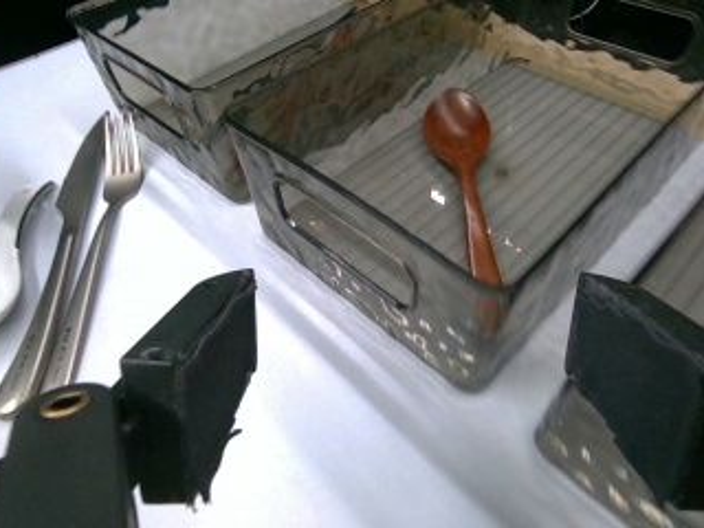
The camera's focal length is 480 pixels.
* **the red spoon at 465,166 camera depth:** 279 millimetres
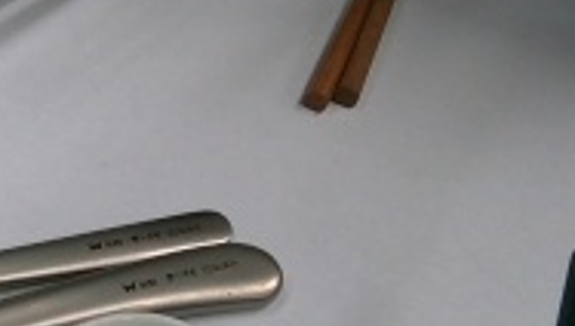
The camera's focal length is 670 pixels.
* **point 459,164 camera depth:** 221 millimetres
